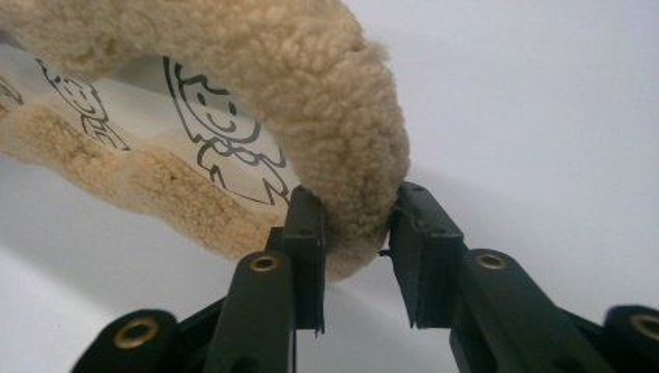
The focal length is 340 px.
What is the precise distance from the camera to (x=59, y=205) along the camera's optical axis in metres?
0.220

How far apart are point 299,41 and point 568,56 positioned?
27.3 centimetres

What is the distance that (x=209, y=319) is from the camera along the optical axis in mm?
64

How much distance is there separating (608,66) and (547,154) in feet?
0.345

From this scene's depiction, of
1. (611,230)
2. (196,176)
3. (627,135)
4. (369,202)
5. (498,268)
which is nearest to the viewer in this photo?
(498,268)

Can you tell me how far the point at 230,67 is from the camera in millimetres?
76

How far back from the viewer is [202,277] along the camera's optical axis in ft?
0.615

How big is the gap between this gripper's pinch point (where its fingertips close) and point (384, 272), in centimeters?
8.1

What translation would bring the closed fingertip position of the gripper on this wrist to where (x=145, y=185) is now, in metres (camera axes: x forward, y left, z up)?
(0.037, 0.090, 0.007)

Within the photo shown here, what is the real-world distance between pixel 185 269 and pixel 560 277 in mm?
201

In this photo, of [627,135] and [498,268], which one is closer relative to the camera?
[498,268]

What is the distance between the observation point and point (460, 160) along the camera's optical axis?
0.214 meters

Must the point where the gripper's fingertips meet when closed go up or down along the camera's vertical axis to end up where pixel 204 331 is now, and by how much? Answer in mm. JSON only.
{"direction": "down", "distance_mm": 21}

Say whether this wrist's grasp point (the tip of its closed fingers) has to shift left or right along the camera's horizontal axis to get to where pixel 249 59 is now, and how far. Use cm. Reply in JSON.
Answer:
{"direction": "left", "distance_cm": 2.6}

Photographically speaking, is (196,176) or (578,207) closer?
(196,176)

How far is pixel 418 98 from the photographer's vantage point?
0.245 meters

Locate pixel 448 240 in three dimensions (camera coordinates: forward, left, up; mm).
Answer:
(73, -26, -12)

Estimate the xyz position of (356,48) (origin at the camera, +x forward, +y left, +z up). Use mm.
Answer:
(77, -6, 31)

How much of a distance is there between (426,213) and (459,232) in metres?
0.010

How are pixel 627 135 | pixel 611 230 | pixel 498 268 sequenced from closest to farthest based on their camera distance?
pixel 498 268
pixel 611 230
pixel 627 135

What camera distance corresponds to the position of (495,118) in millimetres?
230

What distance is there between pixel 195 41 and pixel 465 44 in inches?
10.05

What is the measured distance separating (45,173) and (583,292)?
1.108ft

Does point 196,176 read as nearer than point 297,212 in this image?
No

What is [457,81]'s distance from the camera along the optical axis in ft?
0.822

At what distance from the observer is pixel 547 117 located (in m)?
0.227

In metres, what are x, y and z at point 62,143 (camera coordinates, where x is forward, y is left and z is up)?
(0.170, 0.135, 0.022)
